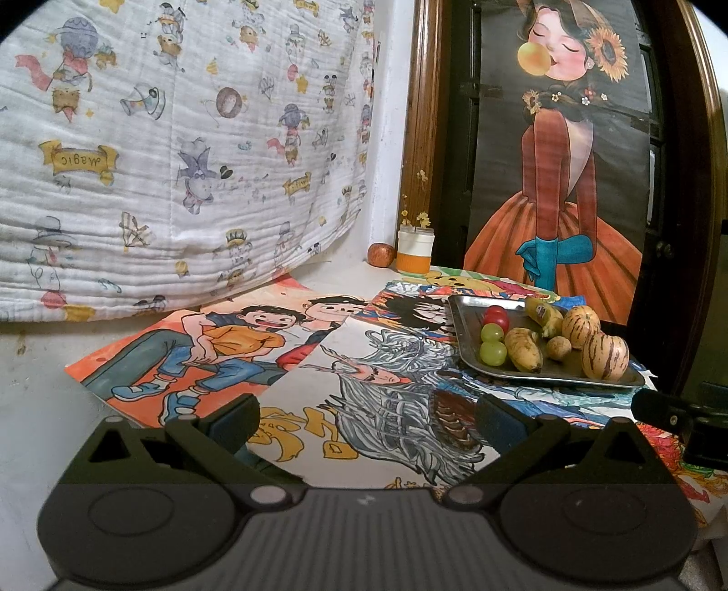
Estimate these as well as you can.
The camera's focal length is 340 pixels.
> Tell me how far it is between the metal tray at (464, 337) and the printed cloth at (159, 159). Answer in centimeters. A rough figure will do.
35
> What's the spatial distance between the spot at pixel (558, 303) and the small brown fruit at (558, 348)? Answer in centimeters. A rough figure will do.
25
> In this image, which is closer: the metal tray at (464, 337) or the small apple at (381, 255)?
metal tray
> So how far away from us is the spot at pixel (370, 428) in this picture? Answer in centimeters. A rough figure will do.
18
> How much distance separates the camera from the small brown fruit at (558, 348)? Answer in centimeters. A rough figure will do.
32
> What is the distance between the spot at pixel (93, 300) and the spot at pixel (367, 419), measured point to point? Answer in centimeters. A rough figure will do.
23
